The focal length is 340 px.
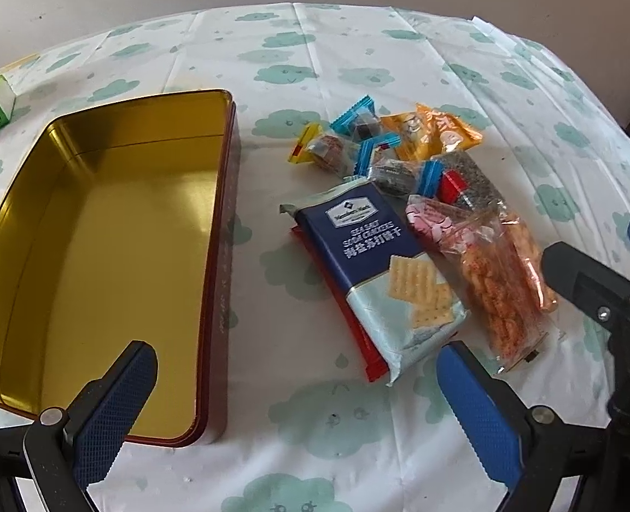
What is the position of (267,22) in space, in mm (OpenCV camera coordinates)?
(-67, -348, 413)

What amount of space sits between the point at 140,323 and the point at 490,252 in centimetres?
22.0

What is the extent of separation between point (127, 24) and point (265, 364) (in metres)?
0.634

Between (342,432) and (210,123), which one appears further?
(210,123)

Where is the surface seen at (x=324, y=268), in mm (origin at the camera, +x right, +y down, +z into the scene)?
(6, 8, 198)

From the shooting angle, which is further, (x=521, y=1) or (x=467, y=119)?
(x=521, y=1)

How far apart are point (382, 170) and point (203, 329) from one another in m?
0.159

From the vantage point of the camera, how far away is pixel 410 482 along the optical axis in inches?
5.84

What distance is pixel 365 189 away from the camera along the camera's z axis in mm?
210

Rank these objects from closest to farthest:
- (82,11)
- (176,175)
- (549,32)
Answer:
(176,175), (82,11), (549,32)

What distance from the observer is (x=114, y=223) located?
8.70 inches

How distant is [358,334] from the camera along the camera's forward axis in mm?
184

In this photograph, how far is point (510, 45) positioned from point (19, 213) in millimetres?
724

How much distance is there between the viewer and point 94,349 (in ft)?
0.575

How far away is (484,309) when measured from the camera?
0.597 ft

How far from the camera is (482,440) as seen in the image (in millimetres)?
74

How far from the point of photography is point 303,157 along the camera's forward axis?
0.246m

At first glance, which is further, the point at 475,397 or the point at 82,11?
the point at 82,11

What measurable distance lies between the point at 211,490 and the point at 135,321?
0.112 metres

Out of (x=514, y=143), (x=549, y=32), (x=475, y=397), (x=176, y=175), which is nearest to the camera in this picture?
(x=475, y=397)

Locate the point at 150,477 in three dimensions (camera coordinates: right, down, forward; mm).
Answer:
(-88, 123, 140)

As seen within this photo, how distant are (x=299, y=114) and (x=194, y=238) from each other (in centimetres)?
15.4

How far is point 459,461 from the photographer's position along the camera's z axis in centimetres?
15.4
